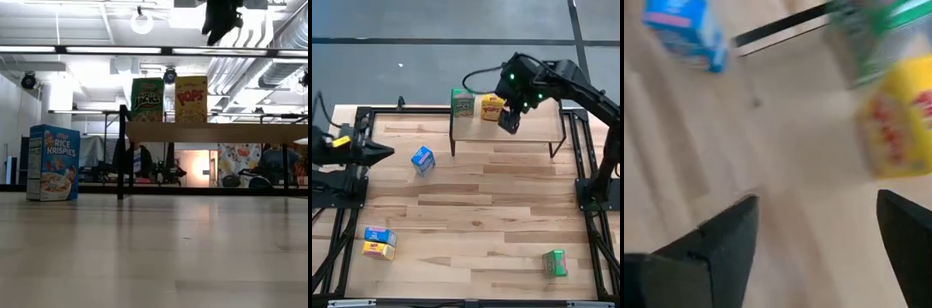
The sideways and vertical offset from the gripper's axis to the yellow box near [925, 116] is 0.066 meters to the right and 0.020 meters up.
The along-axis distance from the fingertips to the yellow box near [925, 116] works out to 0.064 meters.
